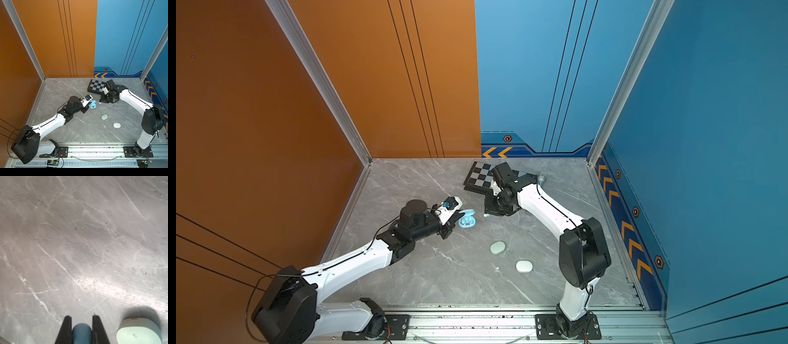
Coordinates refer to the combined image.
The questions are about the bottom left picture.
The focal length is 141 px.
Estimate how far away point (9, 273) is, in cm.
33.2
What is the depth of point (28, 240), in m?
0.286
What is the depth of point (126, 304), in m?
0.216
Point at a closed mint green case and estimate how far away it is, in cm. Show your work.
Pixel: (139, 338)
Edges: (116, 336), (161, 336)
Size in pixels = 161 - 116 = 45 px
True size: about 5.9 cm
Distance = focal length * true size / size in pixels = 141 * 5.9 / 45 = 18.5 cm
